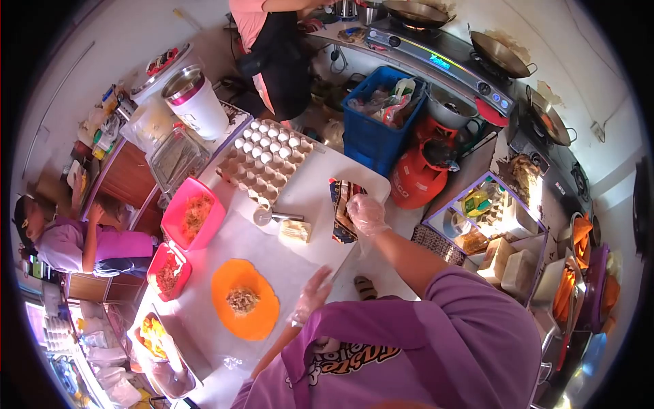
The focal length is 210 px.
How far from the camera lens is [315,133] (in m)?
1.57

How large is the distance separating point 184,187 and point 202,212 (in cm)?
10.9

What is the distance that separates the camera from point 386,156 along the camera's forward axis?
3.735 feet

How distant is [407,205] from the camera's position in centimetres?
126.3

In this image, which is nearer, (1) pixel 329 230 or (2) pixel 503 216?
(1) pixel 329 230

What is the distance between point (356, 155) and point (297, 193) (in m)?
0.76

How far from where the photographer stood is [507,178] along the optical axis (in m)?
0.59

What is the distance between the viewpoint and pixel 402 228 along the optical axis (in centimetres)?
131.5

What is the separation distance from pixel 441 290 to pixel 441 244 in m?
1.17

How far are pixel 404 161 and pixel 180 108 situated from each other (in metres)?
1.08

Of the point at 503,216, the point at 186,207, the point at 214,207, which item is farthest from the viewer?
the point at 503,216

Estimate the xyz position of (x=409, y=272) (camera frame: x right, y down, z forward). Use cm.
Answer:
(16.3, 13.0, 39.9)

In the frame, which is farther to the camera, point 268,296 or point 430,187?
point 430,187

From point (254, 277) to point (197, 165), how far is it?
1.556 ft

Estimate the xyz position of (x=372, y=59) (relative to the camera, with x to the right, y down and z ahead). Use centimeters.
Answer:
(29.6, -107.0, 118.3)

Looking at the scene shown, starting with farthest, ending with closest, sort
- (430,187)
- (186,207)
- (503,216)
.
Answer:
(430,187), (503,216), (186,207)

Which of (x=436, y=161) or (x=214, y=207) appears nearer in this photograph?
(x=214, y=207)

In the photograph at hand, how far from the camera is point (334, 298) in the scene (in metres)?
1.20

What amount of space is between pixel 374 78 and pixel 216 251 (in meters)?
1.28

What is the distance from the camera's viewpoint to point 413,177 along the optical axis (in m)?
1.04

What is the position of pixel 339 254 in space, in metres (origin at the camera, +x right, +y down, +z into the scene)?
(0.025, 0.135, 0.622)

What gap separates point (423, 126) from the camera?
112.0 cm

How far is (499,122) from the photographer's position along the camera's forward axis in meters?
0.59
